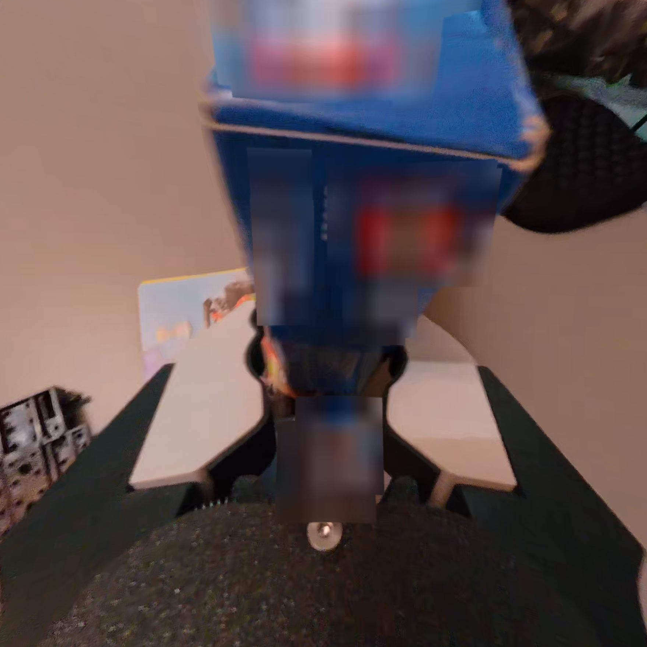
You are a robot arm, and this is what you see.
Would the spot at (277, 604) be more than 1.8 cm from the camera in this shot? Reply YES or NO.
YES

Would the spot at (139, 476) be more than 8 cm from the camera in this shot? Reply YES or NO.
NO

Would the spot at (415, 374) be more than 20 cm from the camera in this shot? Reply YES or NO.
NO

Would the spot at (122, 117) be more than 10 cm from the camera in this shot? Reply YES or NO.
YES

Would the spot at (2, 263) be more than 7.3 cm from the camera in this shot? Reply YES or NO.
YES

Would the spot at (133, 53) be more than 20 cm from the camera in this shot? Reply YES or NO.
YES

